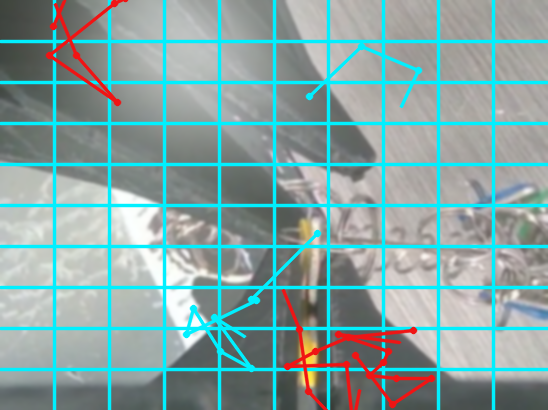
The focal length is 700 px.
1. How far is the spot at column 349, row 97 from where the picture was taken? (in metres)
The depth is 0.403 meters.
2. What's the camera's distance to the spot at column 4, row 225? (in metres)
0.541 meters from the camera.
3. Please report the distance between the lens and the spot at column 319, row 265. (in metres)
0.128 meters or so.
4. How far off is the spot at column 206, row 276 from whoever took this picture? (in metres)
I'd say 0.446 meters.
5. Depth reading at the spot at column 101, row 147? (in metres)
The spot at column 101, row 147 sits about 0.142 meters away.
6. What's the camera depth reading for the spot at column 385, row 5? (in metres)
Roughly 0.390 meters from the viewpoint.
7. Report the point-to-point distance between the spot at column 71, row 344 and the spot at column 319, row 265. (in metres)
Around 0.416 meters, point to point.
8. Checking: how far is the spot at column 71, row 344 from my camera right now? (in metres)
It's roughly 0.507 meters from the lens.
